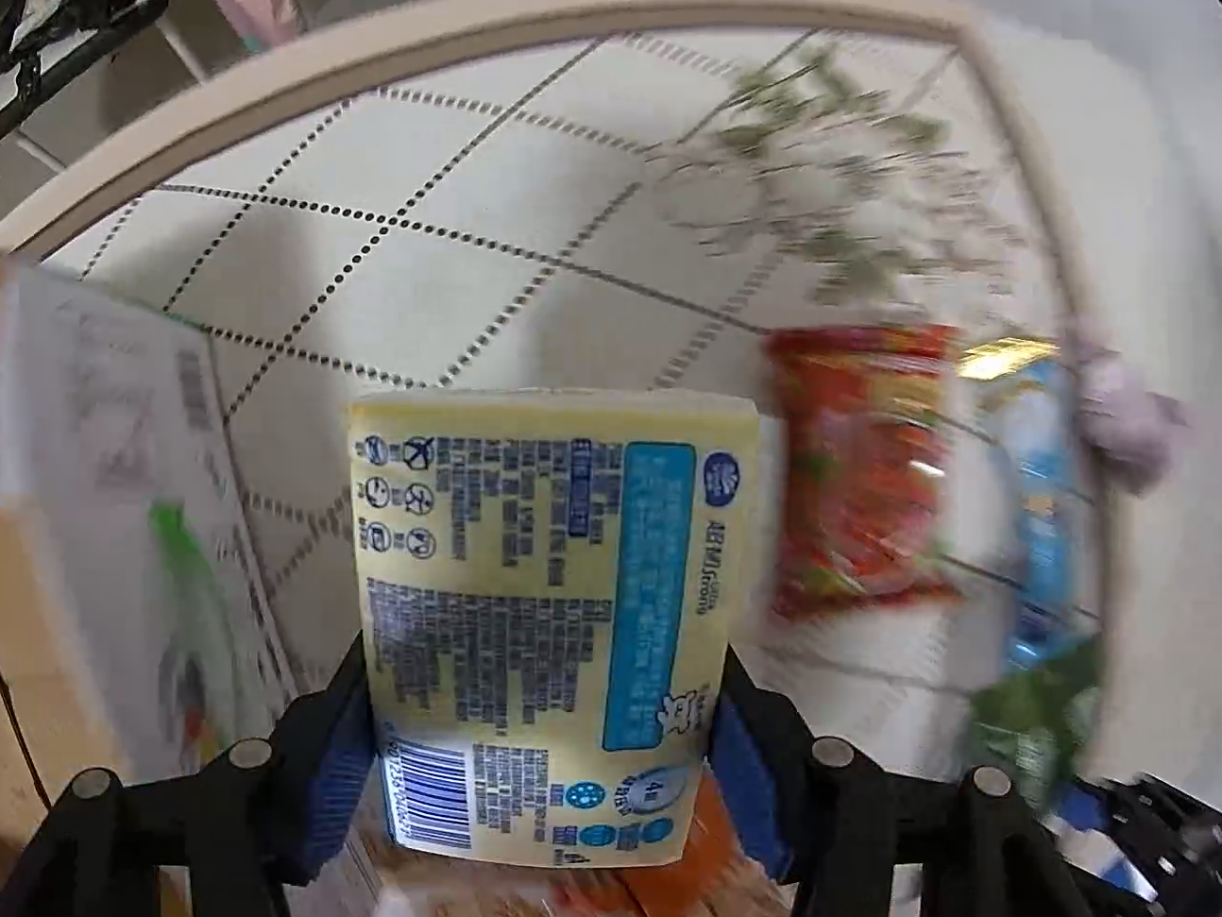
For a two-finger grasp, how wide is the yellow tissue pack?
roughly 6.0 cm
Which is the far one, the yellow tissue pack or the white quilted mat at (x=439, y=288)?
the white quilted mat
How much distance separates the camera from the white paper sheet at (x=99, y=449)?
roughly 11.6 cm
